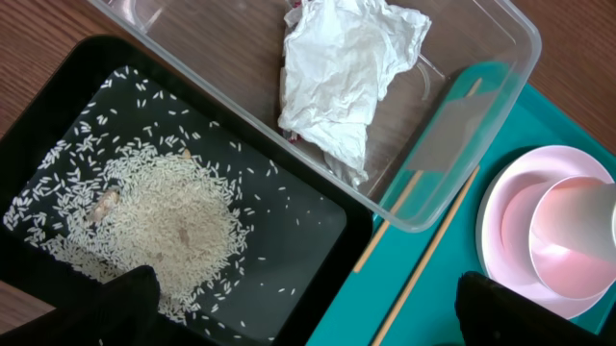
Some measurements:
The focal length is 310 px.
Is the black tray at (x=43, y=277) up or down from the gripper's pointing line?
Down
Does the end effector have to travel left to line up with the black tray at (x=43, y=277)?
Yep
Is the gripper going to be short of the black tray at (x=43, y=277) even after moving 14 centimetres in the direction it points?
Nope
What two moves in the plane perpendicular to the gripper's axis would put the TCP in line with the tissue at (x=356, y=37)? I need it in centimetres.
3.8 centimetres right, then 6.0 centimetres up
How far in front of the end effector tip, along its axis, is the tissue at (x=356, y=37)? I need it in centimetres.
Approximately 21.0 centimetres
